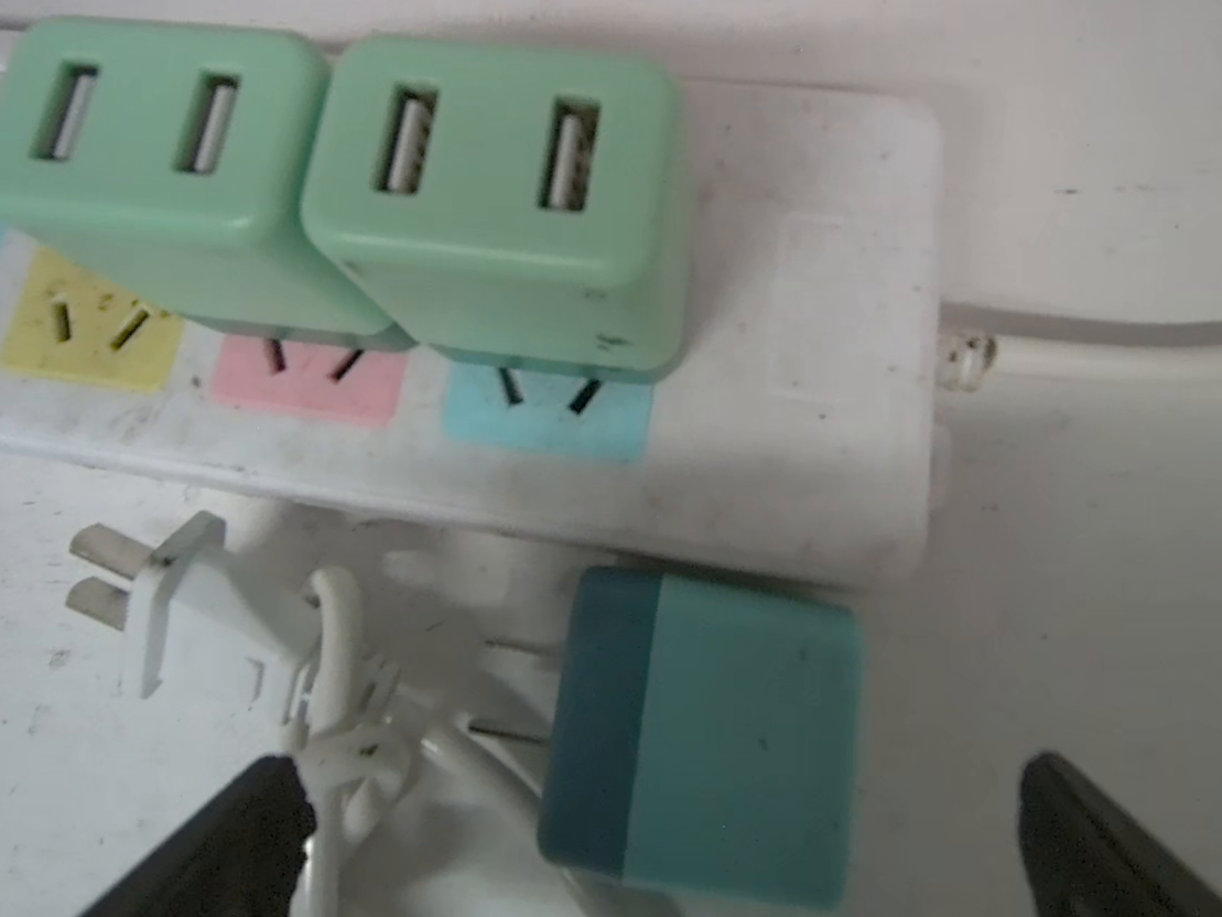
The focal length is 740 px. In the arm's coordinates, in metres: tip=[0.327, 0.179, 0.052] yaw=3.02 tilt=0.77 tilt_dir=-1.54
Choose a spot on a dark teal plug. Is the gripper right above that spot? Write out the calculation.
Dark teal plug: at (711, 679)
Going straight down, the gripper lands at: (667, 766)
Error right in the image ≈ 0.007 m
Error up in the image ≈ 0.011 m
Image right, in the arm's axes = (cos(yaw), sin(yaw)) = (cos(3.02), sin(3.02)) = (-0.993, 0.121)
Image up, in the arm's axes = (-sin(yaw), cos(yaw)) = (-0.121, -0.993)
Move = error right × image right + error up × image up = 0.007 × (-0.993, 0.121) + 0.011 × (-0.121, -0.993) = (-0.008, -0.010) m
New position = tip + move = (0.327, 0.179) + (-0.008, -0.010) = (0.319, 0.169) m
Distance to move = √((-0.008)² + (-0.010)²) = 0.013 m
Lined up (within 0.02 m)? 0.013 < 0.02, so yes
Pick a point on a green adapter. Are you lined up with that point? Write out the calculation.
Green adapter: at (144, 142)
Going straight down, the gripper lands at: (667, 766)
Error right in the image ≈ -0.053 m
Error up in the image ≈ 0.068 m
Image right, in the arm's axes = (cos(yaw), sin(yaw)) = (cos(3.02), sin(3.02)) = (-0.993, 0.121)
Image up, in the arm's axes = (-sin(yaw), cos(yaw)) = (-0.121, -0.993)
Move = error right × image right + error up × image up = -0.053 × (-0.993, 0.121) + 0.068 × (-0.121, -0.993) = (0.044, -0.074) m
New position = tip + move = (0.327, 0.179) + (0.044, -0.074) = (0.371, 0.105) m
Distance to move = √(0.044² + (-0.074)²) = 0.086 m
Lined up (within 0.02 m)? 0.086 ≥ 0.02, so no
